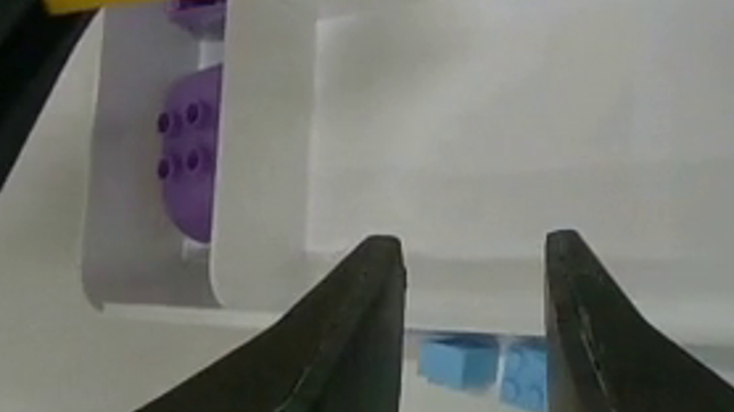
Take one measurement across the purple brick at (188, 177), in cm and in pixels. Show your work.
Physical size ≈ 5.5 cm
Edge pixels: (188, 77), (188, 236)
Apparent size = 236 - 77 = 159 px
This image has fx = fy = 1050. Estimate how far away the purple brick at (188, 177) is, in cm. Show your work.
Distance from the camera = focal length * physical size / apparent size = 1050 * 5.5 / 159 = 36.3 cm
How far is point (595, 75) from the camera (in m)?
0.278
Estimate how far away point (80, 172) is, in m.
0.433
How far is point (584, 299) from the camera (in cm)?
11.3
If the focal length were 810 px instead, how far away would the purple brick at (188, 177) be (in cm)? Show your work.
Distance from the camera = focal length * physical size / apparent size = 810 * 5.5 / 159 = 28.0 cm
